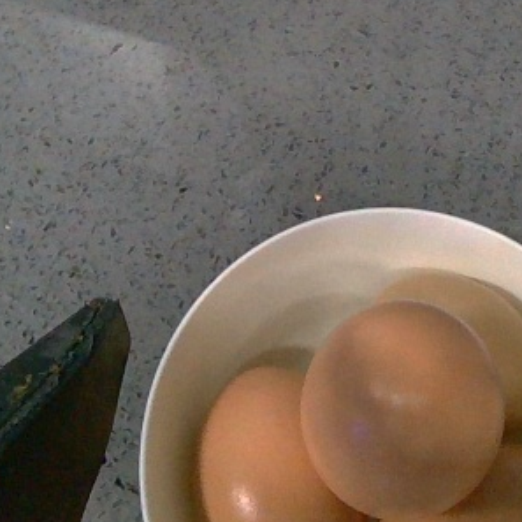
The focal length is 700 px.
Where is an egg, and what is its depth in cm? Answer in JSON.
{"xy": [403, 394], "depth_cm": 12.8}
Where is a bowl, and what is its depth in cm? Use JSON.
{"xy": [275, 304], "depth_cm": 19.6}
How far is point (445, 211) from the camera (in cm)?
25.5
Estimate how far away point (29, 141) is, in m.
0.275
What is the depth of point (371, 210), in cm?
19.4
